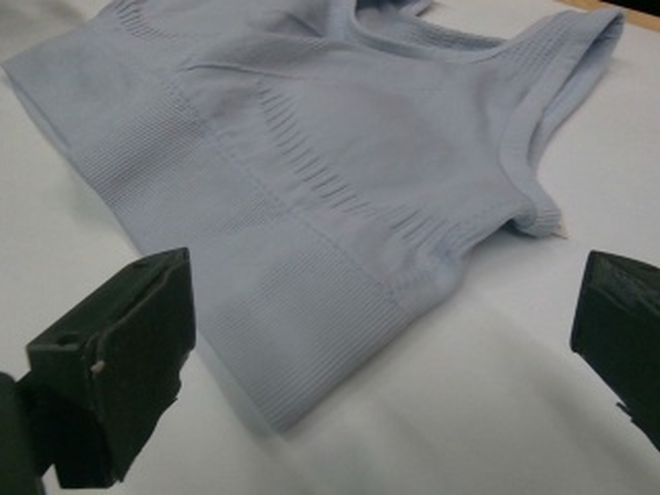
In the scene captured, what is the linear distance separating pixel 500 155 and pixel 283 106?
10.7 cm

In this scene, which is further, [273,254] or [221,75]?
[221,75]

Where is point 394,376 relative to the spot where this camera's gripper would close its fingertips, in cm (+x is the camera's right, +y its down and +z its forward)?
(1.0, 3.5, 3.3)

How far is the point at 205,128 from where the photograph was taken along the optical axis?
205mm

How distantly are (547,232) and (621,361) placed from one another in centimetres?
11.3

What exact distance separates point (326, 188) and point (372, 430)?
0.324 feet

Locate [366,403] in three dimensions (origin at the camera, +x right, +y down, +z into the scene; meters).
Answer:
(0.011, 0.048, 0.139)

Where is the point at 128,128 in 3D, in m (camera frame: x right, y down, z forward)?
(-0.093, -0.055, 0.209)

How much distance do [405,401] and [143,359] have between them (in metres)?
0.09

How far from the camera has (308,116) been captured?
0.714ft

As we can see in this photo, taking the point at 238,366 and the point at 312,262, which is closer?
the point at 238,366

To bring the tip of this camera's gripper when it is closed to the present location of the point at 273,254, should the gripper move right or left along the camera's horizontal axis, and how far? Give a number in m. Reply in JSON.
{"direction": "left", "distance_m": 0.032}

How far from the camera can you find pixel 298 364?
140 mm

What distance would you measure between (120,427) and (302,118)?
176 millimetres

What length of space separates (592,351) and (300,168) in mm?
139

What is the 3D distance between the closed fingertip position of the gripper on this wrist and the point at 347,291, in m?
0.04

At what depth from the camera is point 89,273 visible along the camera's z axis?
17.7cm

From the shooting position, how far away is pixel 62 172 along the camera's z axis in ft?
0.73

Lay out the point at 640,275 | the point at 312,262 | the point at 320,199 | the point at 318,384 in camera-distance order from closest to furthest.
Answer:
the point at 640,275 → the point at 318,384 → the point at 312,262 → the point at 320,199

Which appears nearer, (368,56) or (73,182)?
(73,182)

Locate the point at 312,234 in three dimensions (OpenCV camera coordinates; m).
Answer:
(-0.007, -0.005, 0.173)

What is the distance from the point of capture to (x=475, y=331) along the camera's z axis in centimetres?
15.7

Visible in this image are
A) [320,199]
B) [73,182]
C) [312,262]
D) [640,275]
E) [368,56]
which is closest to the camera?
[640,275]

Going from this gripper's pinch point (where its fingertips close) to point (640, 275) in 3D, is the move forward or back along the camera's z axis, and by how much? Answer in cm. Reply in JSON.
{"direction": "back", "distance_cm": 3.5}

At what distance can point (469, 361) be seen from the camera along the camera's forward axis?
0.487ft

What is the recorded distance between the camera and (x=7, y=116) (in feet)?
0.85

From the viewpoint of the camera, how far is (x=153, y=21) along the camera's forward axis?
0.28 m
